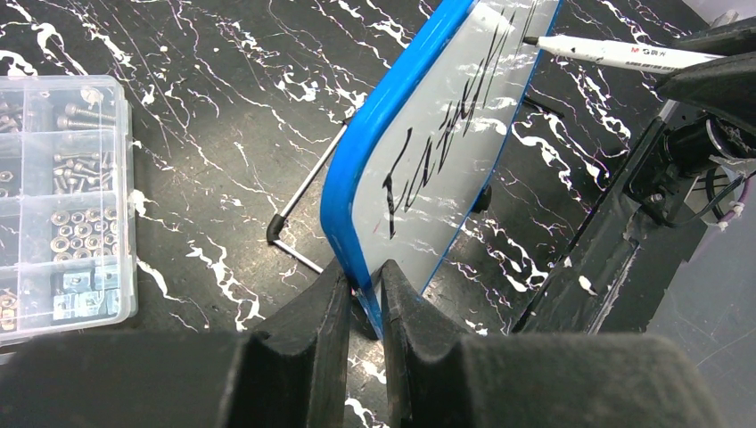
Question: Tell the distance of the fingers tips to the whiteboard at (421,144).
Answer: 0.059 meters.

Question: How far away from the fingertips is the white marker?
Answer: 0.157 meters.

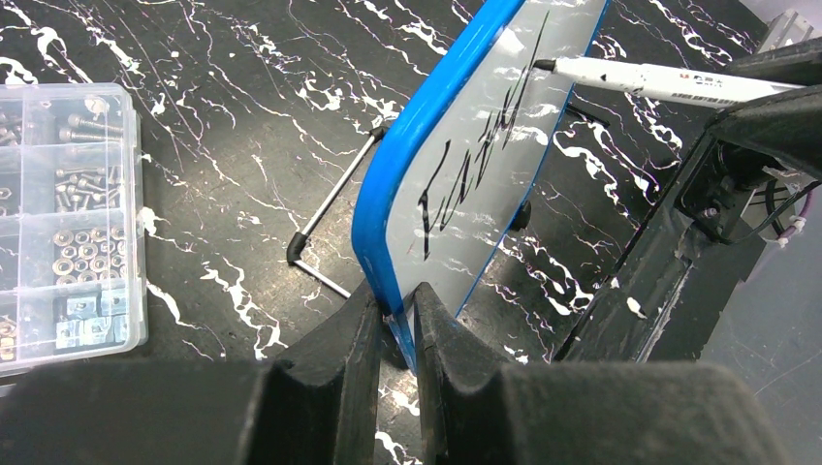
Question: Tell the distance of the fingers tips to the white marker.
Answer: 0.114 meters.

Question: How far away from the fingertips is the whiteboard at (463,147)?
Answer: 0.060 meters.

